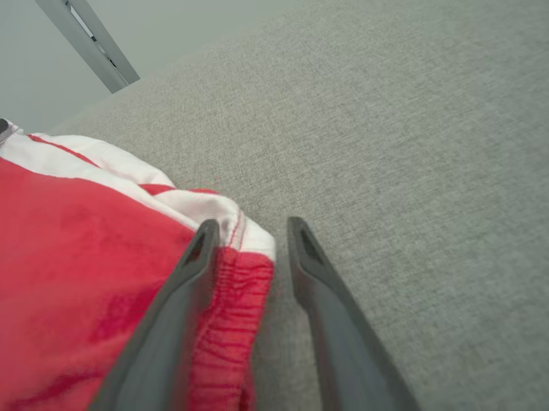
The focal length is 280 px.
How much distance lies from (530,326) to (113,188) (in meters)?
0.176

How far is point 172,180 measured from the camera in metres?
0.157

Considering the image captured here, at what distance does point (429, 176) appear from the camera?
0.381 ft

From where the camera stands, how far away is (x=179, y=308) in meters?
0.071

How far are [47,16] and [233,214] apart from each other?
0.627 metres

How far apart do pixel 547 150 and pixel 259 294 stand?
117 millimetres

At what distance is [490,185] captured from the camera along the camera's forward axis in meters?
0.108

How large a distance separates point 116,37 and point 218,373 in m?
0.656

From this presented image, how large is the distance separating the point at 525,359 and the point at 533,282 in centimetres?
2.2

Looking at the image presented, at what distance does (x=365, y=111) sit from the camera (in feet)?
0.482

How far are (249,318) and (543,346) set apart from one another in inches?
3.21

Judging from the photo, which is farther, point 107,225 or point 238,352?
point 107,225

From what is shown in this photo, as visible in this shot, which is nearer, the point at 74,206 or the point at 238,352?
the point at 238,352

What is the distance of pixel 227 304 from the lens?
96mm

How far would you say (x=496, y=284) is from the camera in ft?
0.297

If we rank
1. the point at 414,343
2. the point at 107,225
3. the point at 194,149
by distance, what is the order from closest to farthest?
the point at 414,343, the point at 107,225, the point at 194,149

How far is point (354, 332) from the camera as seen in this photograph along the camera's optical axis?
0.220ft

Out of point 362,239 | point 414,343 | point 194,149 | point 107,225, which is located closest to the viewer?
point 414,343

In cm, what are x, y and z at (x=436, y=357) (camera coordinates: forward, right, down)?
(8.4, 4.6, 4.3)

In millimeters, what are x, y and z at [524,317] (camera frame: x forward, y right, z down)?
(84, 70, 32)

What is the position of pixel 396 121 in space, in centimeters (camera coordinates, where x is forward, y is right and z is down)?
(13.8, 5.6, -3.9)

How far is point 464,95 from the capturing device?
0.447 feet
